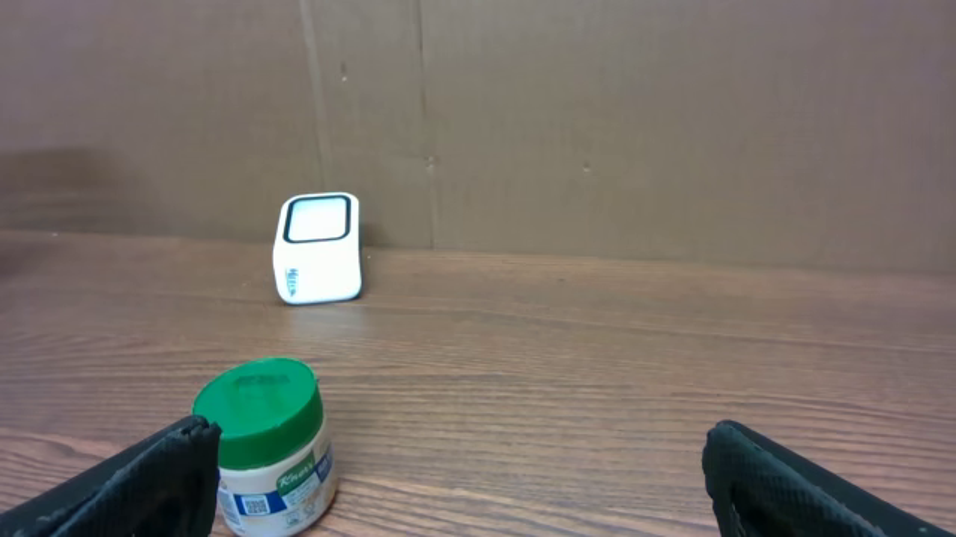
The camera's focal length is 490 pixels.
> How distant is the jar at pixel column 260, row 400 from the gripper fingertips? A rough figure will do.
21 cm
